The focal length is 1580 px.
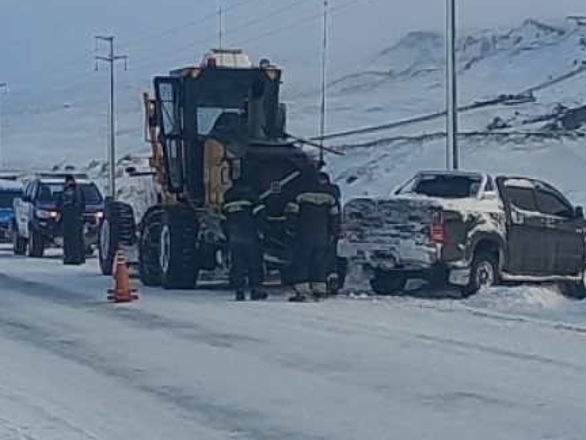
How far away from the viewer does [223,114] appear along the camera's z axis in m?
24.7

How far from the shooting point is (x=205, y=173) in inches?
962

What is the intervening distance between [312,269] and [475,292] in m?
2.30

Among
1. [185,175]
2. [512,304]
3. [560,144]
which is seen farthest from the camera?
[560,144]

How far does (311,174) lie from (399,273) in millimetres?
1969

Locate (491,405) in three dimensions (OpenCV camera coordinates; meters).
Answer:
(1.48, 1.38, 11.80)

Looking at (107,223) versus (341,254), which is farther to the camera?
(107,223)

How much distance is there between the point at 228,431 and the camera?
10833mm

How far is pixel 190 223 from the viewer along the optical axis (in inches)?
936

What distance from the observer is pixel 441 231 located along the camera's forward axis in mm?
21480

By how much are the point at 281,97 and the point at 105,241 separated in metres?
4.59

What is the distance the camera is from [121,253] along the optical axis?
72.7 feet

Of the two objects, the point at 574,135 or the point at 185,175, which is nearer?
the point at 185,175

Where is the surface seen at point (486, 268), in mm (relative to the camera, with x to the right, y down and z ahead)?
(2698, 672, 22061)

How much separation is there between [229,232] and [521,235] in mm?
4160

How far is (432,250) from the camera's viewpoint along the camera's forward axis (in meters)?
21.4

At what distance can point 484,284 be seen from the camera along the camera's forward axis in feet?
72.5

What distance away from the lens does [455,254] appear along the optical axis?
2149cm

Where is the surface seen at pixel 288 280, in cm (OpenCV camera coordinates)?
(-7, 86, 2252)

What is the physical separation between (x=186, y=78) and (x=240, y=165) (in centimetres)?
212

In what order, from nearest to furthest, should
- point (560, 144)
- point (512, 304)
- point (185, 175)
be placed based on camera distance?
point (512, 304) → point (185, 175) → point (560, 144)

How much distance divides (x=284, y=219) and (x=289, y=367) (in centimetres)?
844

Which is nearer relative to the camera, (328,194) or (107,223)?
(328,194)
